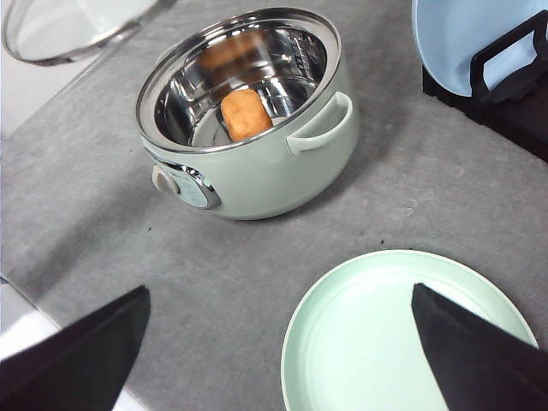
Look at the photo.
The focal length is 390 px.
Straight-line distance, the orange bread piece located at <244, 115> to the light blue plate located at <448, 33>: 0.24 meters.
